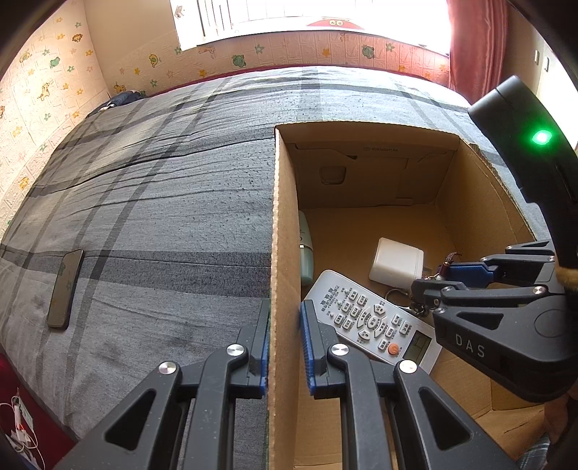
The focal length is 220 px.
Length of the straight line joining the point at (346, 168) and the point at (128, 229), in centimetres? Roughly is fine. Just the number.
33
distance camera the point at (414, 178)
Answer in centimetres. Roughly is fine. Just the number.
23
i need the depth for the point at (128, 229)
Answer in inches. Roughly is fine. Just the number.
11
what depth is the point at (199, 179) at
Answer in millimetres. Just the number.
336
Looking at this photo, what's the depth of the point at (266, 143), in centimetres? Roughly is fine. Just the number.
37
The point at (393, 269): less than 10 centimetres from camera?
nope
